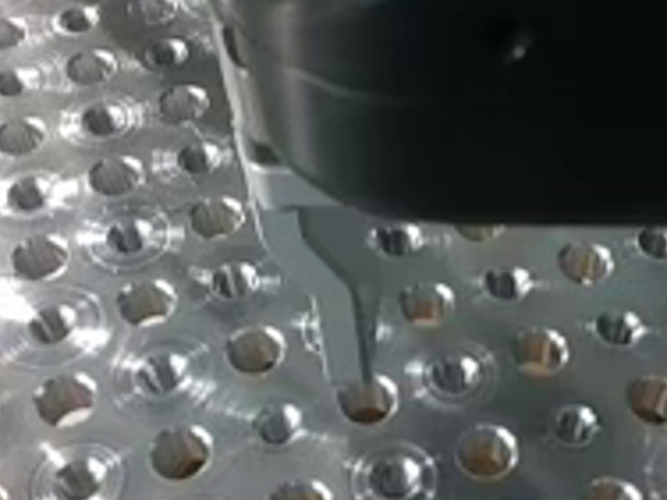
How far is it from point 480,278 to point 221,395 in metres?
0.046

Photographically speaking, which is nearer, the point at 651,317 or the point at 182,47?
the point at 651,317

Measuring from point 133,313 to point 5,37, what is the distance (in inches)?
2.82

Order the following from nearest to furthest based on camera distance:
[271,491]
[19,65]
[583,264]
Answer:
1. [271,491]
2. [583,264]
3. [19,65]

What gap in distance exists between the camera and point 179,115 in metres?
0.205

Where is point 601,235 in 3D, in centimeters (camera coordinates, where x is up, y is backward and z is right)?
(0.3, -18.0, 4.6)

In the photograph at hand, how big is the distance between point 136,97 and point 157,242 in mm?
35

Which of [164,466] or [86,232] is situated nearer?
[164,466]

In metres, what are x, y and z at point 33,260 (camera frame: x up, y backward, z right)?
(-0.002, -0.186, -0.048)

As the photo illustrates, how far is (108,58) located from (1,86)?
0.064ft

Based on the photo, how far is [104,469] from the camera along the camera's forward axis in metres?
0.160

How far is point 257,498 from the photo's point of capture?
0.155 m

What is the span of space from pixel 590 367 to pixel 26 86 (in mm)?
116

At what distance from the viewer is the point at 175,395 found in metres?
0.167

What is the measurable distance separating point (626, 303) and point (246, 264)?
0.207 feet

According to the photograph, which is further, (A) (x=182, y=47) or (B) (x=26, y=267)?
(A) (x=182, y=47)

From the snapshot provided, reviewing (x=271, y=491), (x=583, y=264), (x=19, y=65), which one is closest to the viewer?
(x=271, y=491)

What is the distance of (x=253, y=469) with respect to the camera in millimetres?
158

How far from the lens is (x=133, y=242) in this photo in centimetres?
18.7

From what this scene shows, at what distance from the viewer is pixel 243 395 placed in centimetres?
16.6

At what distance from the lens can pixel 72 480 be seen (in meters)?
0.160

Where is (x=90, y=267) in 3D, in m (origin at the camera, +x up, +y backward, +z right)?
(-0.003, -0.183, -0.039)

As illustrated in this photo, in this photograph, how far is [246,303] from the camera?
0.580 ft
